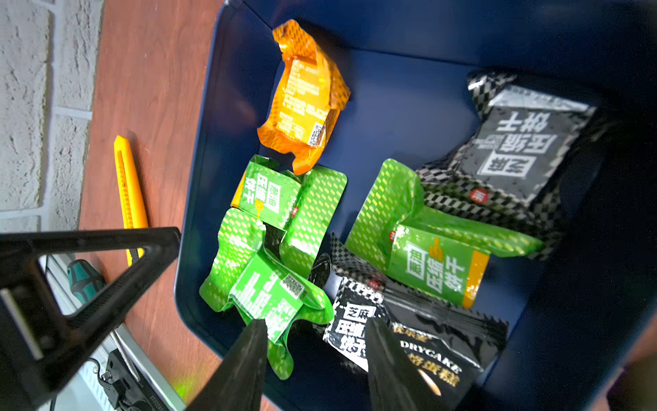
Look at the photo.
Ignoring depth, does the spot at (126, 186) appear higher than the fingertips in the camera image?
yes
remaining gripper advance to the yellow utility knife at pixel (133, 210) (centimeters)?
16.8 centimeters
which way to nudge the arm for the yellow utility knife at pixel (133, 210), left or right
left
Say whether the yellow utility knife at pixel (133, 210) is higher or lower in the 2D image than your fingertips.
higher
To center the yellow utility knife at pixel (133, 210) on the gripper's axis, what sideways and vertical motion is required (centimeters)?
left: 21.6 centimeters, then down: 3.7 centimeters
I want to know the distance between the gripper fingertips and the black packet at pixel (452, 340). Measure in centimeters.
6.3 centimeters
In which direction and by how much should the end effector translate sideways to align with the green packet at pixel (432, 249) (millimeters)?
right: 55 millimeters
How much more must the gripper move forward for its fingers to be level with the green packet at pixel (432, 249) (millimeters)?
31 millimeters
